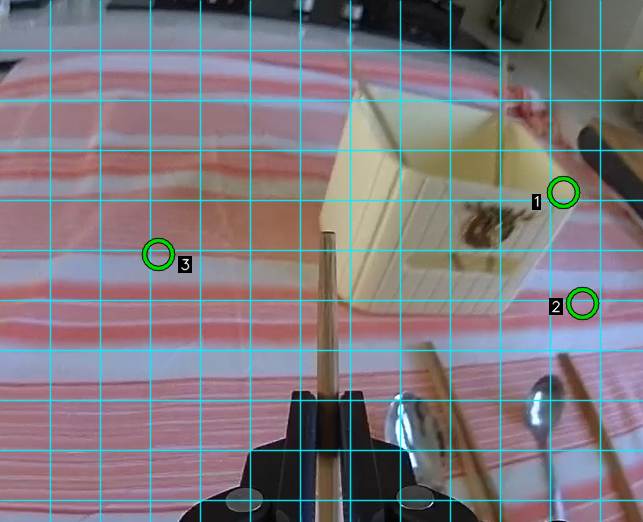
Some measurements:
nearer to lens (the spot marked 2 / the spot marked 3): the spot marked 3
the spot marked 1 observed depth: 32.1 cm
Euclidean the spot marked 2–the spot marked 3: 39.0 cm
